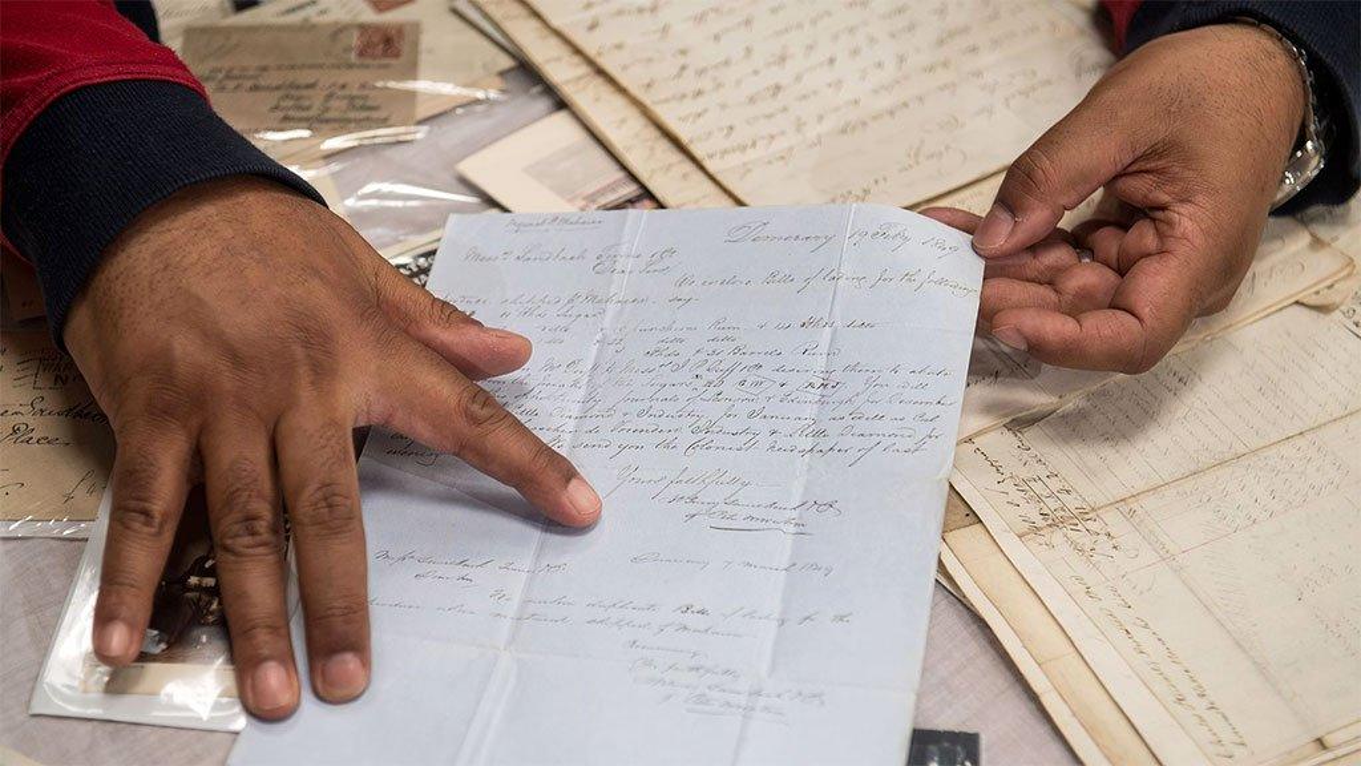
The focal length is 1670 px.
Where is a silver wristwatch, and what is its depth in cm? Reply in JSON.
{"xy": [1308, 130], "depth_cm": 66.7}
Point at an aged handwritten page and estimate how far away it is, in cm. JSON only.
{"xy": [701, 495], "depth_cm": 57.3}
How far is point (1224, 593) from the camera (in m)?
0.561
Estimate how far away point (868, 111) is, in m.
0.737
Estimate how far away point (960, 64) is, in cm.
75.4
